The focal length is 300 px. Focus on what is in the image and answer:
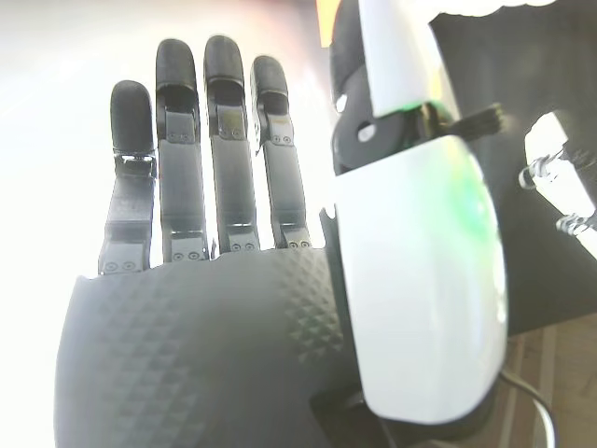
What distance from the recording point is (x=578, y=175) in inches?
9.13

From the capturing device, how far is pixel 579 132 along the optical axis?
0.232 m

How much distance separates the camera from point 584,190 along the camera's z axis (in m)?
0.234

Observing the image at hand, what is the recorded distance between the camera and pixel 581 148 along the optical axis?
230mm
